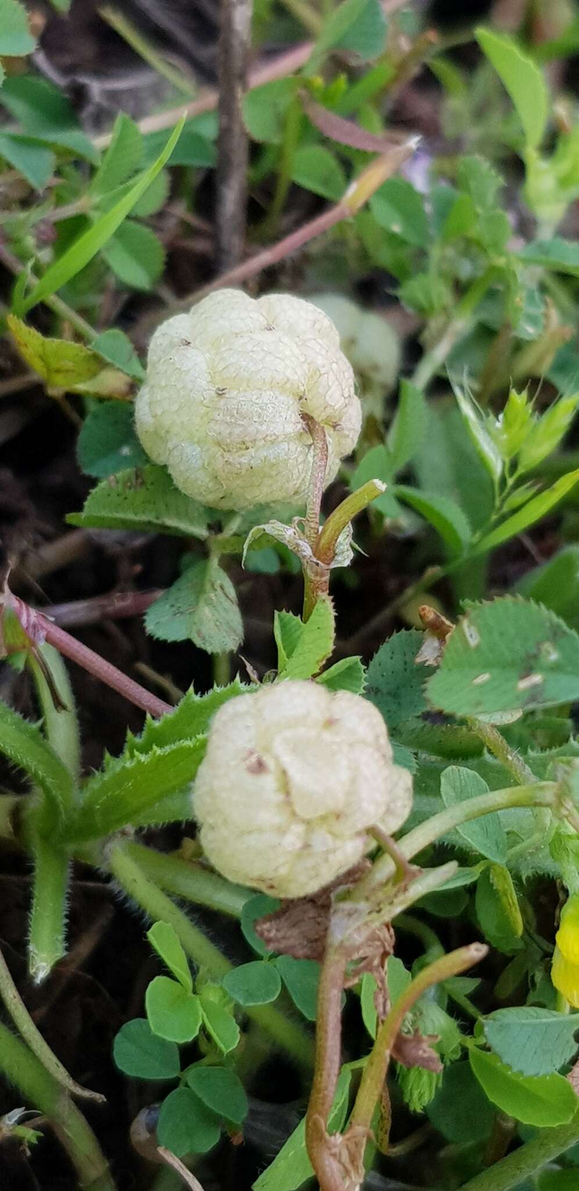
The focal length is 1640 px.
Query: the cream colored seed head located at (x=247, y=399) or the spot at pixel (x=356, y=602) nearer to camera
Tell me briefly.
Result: The cream colored seed head located at (x=247, y=399) is the nearer one.
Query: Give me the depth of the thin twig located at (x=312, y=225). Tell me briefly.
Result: 0.094 metres from the camera.
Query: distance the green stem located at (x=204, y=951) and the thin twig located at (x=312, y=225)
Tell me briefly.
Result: Roughly 0.042 metres in a straight line.
